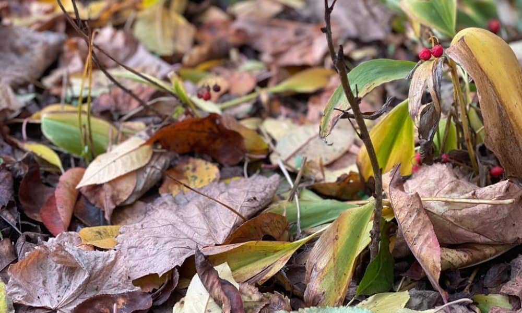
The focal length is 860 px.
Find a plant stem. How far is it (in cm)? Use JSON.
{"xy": [463, 115], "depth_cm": 57.6}
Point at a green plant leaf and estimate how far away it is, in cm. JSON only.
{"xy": [254, 257], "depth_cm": 55.4}
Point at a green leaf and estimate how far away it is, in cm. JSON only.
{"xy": [336, 256], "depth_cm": 53.5}
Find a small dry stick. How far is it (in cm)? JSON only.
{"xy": [204, 194], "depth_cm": 57.5}
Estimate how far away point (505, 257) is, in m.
0.57
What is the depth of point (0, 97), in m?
0.75
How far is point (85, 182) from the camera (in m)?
0.63
